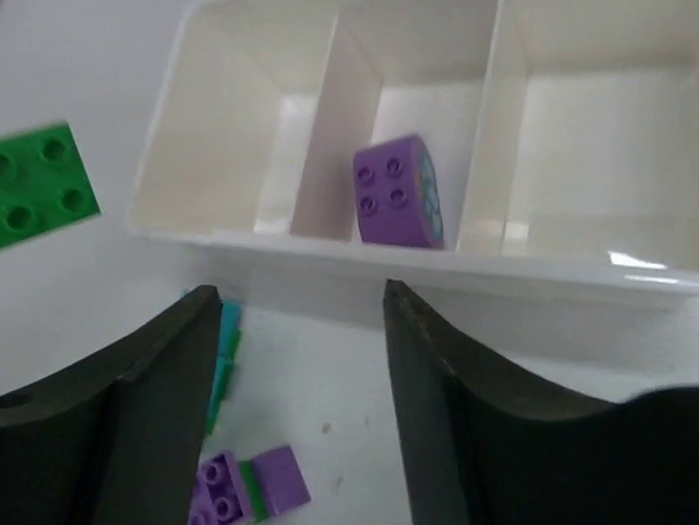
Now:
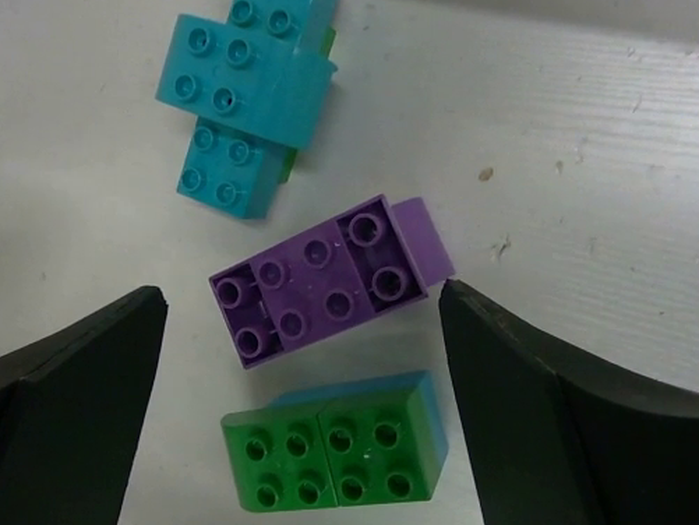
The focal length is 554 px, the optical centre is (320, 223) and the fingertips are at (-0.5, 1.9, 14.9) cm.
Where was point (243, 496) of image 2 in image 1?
out of view
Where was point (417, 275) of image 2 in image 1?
[239, 503]
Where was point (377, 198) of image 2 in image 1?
[221, 455]
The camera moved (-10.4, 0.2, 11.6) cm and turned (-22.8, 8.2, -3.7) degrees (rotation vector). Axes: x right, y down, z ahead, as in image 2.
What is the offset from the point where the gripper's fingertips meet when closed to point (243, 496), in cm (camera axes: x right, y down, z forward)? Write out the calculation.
Same point in image 1: out of view, so can't triangulate
Estimated depth ≈ 19.6 cm
Right of the camera ≈ -2.8 cm
Down from the camera ≈ 9.8 cm
From the fingertips = (right, down, depth) − fingertips = (-2.8, 9.8, 19.6) − (-0.5, 1.9, 14.9) = (-2.3, 7.9, 4.7) cm
Is that point where the fingertips would close? no
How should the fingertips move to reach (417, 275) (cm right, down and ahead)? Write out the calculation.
Same point in image 1: (239, 503)
Lens distortion: small
With the camera's turn undone = (239, 503) rotated by (22.8, -8.2, 3.7) degrees = (158, 259)
Shift in x = 158 − 417 = -259 px
Pixels from centre = 158 − 320 = -162 px
Depth = (focal length × move right − pixels from centre × move ahead) / shift = (554 × (-10.4) − (-162) × 11.6) / (-259) = (-5761.6 − (-1879.2)) / (-259) = -3882.4 / (-259) = 15.0 cm
Right of the camera = (x − centre x) × depth / focal length = (417 − 320) × 15.0 / 554 = 2.6 cm
Down from the camera = (y − centre y) × depth / focal length = (275 − 223) × 15.0 / 554 = 1.4 cm
From the fingertips = (right, down, depth) − fingertips = (2.6, 1.4, 15.0) − (-0.5, 1.9, 14.9) = (3.1, -0.5, 0.1) cm
Is that point where the fingertips would close? maybe
